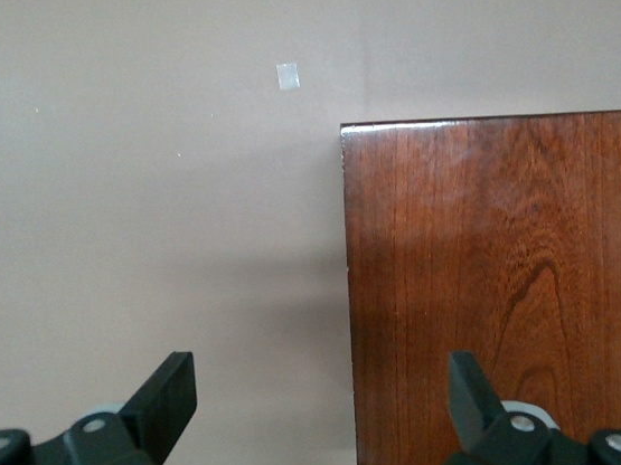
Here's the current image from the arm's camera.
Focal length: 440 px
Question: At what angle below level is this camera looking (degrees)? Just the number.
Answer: 79

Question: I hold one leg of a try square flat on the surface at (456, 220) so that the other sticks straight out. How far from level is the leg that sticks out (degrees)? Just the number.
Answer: 89

